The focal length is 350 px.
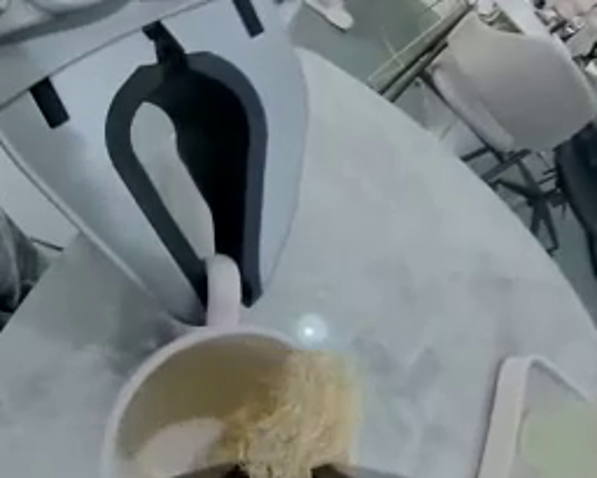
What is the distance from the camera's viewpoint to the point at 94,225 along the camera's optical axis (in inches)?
3.56

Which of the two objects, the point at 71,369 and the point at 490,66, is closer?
the point at 71,369

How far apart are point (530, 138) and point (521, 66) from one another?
25.5 cm

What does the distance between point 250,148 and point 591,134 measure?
2112mm

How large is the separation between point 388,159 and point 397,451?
0.24 m

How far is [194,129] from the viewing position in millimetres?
135

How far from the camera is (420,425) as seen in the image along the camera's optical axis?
234mm

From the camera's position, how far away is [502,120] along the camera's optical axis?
929 millimetres

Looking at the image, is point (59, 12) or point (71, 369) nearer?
point (59, 12)

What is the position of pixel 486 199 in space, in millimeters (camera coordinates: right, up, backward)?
(211, 48, -374)

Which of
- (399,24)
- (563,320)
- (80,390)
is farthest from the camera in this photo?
(399,24)

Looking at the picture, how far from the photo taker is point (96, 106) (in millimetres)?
85

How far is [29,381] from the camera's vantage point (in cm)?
14.1

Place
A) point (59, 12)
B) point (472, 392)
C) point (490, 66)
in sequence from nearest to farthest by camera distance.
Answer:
point (59, 12)
point (472, 392)
point (490, 66)

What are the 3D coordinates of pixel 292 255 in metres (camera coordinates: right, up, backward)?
(-0.004, -0.011, -0.234)

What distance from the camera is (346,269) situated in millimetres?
250

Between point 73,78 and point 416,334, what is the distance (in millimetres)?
261

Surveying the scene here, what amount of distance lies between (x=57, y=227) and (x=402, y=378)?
883mm

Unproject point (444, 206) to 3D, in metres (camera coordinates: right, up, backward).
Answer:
(0.140, 0.033, -0.330)

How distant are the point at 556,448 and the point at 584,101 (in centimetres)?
88.2

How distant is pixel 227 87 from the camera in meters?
0.11

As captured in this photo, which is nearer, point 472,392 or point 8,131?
point 8,131

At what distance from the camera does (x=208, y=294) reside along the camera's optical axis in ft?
0.38
